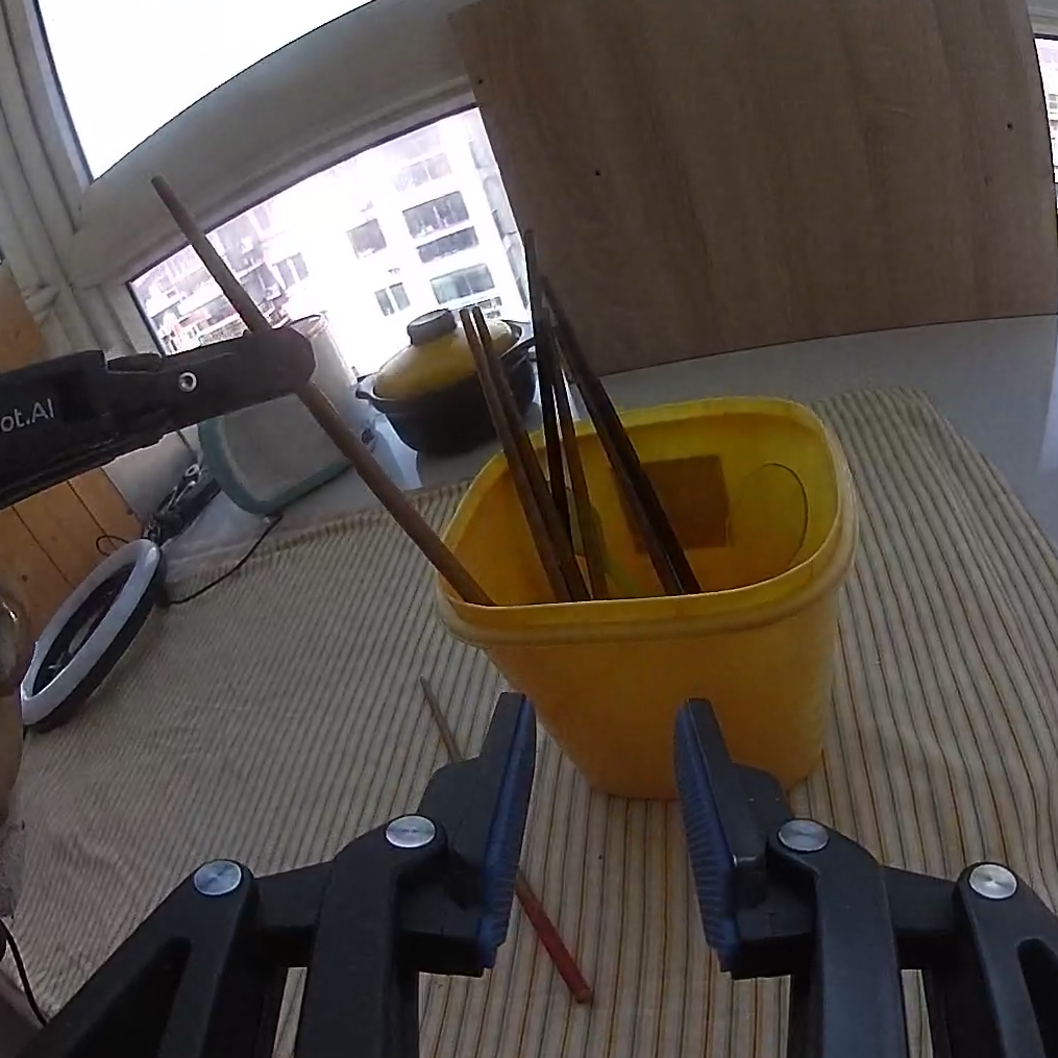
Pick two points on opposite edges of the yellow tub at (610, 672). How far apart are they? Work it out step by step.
Actual size ≈ 12.3 cm
Edge pixels: (447, 625), (839, 582)
Apparent size = √((839 - 447)² + (625 - 582)²) = 394 px
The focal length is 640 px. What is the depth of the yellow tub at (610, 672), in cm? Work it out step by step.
Depth = focal length × actual size / apparent size = 640 × 12.3 / 394 = 20.0 cm
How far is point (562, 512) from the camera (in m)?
0.274
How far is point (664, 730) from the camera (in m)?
0.226
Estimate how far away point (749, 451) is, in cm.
26.2
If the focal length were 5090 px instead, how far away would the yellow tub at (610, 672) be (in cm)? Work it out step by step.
Depth = focal length × actual size / apparent size = 5090 × 12.3 / 394 = 158.9 cm
